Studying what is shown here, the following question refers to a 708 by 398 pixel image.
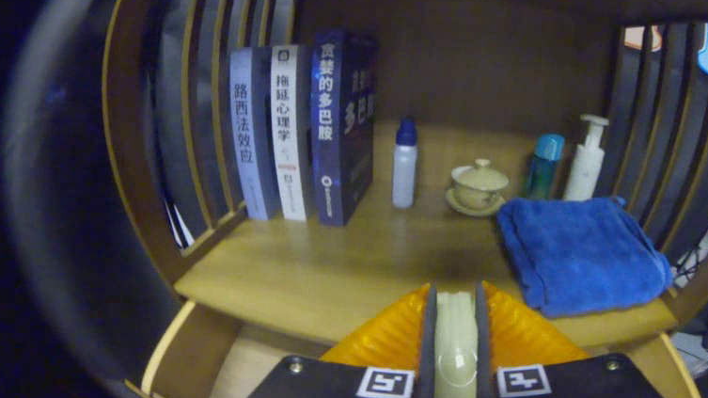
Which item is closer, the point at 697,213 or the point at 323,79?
the point at 323,79

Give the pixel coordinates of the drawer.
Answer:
[193,358]

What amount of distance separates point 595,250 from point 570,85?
12.40 inches

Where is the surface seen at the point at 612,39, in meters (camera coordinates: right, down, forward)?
(0.378, -0.290, 0.287)

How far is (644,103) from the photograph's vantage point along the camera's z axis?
0.240 metres

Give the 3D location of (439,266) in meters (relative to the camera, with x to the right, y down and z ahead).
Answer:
(0.088, 0.085, 0.316)

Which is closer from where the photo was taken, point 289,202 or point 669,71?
point 669,71

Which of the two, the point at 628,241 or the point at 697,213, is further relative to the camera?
the point at 697,213

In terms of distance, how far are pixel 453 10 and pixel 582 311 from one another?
1.582 feet

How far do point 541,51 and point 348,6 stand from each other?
0.319 metres

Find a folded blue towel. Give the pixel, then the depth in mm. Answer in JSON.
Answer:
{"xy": [583, 254], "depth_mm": 228}

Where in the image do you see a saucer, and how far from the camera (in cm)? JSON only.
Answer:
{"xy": [476, 209], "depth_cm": 39.0}

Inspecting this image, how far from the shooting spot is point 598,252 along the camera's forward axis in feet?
0.745

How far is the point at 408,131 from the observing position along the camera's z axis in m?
0.395

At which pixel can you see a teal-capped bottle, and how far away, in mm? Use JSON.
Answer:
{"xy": [544, 165], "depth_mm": 350}

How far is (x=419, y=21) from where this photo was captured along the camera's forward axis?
1.270ft

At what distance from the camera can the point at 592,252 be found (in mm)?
229

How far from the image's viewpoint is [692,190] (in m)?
0.163

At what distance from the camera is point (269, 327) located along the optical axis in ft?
0.835

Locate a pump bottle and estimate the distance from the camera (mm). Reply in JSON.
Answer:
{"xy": [586, 160], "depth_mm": 329}

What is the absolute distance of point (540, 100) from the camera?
389mm

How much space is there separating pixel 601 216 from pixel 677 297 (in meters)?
0.152

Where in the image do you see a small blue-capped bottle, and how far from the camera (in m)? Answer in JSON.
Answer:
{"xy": [405, 165], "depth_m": 0.406}
